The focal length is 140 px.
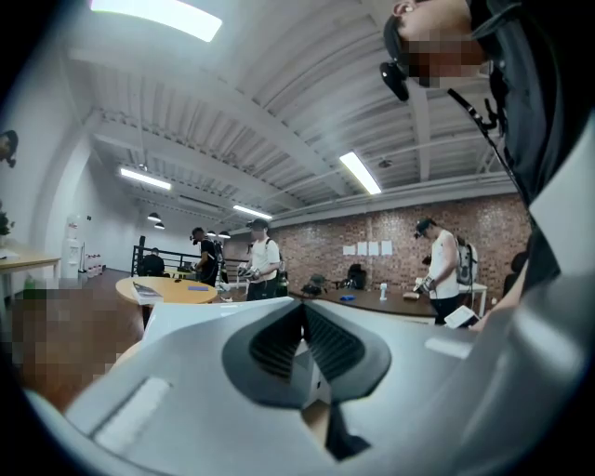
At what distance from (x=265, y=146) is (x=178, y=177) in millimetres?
2763

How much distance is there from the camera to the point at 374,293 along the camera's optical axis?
5.285ft

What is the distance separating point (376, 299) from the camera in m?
1.330

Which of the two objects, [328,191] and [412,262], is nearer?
[412,262]

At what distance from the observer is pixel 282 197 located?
3.675m

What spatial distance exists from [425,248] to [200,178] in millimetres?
5366

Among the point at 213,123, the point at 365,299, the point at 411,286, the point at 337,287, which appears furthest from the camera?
the point at 337,287

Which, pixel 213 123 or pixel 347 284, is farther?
pixel 347 284

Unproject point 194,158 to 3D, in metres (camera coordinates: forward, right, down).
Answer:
(2.086, -1.961, -1.390)

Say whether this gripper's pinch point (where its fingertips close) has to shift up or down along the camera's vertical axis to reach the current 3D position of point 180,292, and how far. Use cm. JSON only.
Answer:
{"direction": "down", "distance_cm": 49.4}

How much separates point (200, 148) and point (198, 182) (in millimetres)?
1522

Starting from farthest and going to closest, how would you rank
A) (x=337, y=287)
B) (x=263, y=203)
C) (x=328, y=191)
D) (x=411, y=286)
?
(x=263, y=203) → (x=328, y=191) → (x=337, y=287) → (x=411, y=286)

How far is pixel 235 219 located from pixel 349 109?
4.681m

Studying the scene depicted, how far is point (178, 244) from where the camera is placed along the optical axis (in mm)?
3853

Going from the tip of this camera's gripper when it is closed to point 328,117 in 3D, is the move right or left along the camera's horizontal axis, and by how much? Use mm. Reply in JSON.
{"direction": "right", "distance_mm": 381}

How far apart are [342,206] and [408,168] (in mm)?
1764

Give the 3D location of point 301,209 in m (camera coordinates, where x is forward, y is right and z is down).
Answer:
(3.890, 0.068, -0.641)

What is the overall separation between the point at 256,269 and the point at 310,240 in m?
2.750

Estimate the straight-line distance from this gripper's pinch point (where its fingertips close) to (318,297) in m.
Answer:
1.543

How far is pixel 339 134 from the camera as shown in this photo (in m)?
1.789

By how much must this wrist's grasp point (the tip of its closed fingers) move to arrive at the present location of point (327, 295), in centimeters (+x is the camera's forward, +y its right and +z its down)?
(147.6, 33.5, 70.7)

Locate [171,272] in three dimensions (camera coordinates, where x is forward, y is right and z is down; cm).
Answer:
(189.3, -223.3, 71.1)

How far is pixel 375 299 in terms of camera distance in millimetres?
1326

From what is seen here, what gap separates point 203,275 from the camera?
6.716 feet

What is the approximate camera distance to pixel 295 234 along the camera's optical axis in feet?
15.020

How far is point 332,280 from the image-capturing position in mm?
3370

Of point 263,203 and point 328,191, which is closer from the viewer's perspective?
point 328,191
